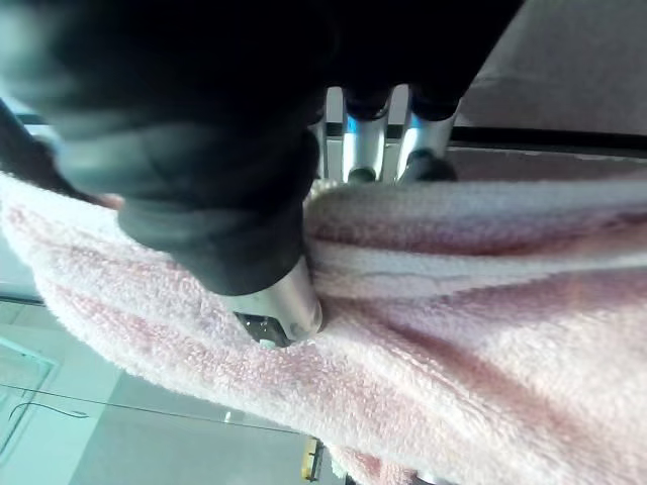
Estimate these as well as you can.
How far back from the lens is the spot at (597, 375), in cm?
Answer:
13.0 cm
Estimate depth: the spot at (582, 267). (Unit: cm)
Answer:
12.4 cm
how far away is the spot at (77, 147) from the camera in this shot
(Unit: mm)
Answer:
43 mm
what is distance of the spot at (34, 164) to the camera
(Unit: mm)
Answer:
117 mm
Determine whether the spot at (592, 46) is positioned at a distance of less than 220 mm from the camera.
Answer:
Yes
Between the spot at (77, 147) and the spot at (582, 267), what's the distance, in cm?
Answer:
16.6 cm
